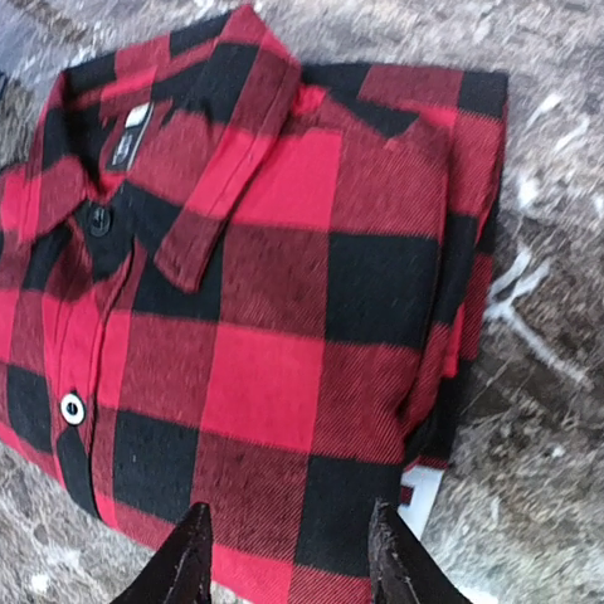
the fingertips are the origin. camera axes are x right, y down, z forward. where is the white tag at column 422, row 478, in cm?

(4.9, 1.4, 5.4)

